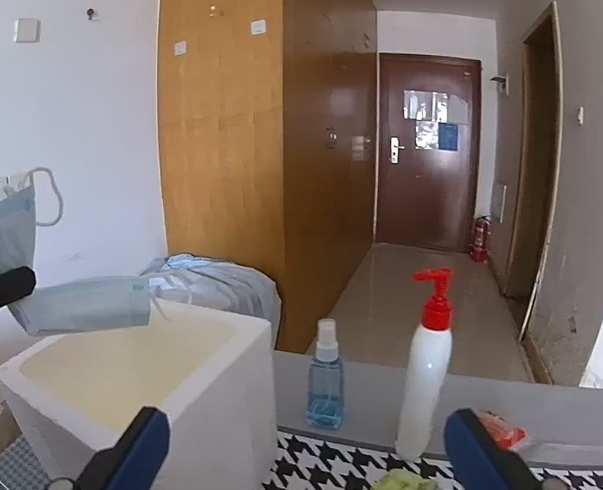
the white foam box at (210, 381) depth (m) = 0.21
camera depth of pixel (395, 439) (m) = 0.35
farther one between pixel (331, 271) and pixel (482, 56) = pixel (482, 56)
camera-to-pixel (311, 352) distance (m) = 1.86
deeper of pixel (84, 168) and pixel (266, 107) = pixel (266, 107)
